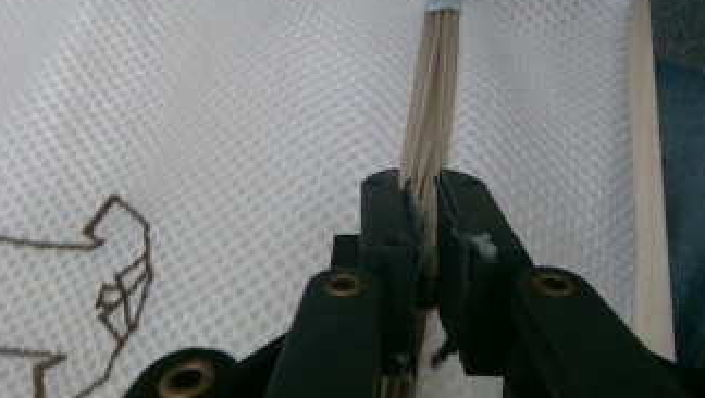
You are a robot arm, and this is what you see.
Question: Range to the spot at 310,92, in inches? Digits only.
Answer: 6.4

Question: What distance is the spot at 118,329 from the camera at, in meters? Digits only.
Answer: 0.140

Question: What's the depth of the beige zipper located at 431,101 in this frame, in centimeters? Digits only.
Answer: 15.8

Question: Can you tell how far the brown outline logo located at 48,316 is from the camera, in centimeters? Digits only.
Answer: 14.5

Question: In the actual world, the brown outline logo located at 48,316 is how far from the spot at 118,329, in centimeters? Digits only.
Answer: 2.3

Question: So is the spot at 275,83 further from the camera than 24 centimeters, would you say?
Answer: nope

